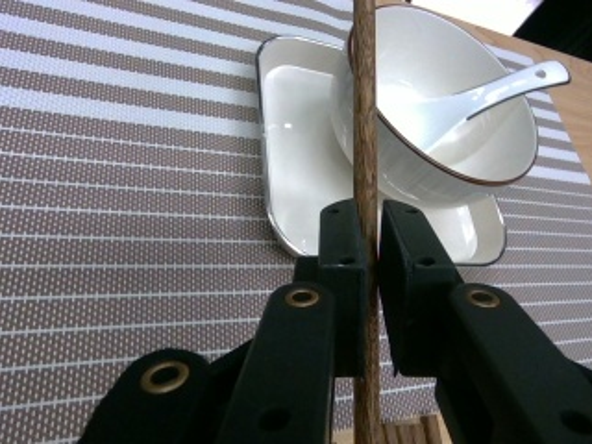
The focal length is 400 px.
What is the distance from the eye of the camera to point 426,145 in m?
0.221

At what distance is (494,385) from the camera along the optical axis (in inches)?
2.10

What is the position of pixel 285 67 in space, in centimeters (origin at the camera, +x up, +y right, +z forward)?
(9.8, -0.6, 25.6)

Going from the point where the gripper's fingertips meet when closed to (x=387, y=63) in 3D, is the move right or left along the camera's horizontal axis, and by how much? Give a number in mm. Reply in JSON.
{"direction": "right", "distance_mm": 34}

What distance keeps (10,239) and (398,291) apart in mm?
159

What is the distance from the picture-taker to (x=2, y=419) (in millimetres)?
144

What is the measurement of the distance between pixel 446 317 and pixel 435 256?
0.044 ft

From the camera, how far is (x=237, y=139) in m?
0.223

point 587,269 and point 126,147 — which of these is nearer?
point 126,147

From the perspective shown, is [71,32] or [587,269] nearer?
[71,32]

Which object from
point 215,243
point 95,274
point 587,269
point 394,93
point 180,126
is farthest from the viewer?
point 587,269

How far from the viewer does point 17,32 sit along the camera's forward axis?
8.25 inches

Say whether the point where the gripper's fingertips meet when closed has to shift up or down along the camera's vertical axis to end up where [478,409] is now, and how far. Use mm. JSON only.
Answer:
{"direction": "down", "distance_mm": 23}

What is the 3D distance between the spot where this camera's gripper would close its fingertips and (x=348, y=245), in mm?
30

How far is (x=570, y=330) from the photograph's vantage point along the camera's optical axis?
0.244 metres

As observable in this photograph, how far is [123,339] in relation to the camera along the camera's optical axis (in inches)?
6.48

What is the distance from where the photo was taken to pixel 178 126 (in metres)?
0.215

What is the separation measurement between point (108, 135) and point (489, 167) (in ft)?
0.671

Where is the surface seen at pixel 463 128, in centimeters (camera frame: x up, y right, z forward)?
(5.4, 9.7, 22.4)

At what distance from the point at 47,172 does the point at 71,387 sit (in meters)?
0.091

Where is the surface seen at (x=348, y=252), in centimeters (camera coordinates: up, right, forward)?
(-0.6, 1.1, 8.1)

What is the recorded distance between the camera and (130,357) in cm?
16.3

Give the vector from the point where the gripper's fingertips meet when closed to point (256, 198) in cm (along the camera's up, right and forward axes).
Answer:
(2.0, -4.0, 9.9)

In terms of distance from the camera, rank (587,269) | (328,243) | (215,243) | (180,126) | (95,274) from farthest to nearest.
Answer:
1. (587,269)
2. (180,126)
3. (215,243)
4. (95,274)
5. (328,243)

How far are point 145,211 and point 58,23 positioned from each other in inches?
4.61

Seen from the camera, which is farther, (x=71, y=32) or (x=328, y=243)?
(x=71, y=32)

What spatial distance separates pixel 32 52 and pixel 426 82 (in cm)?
21.1
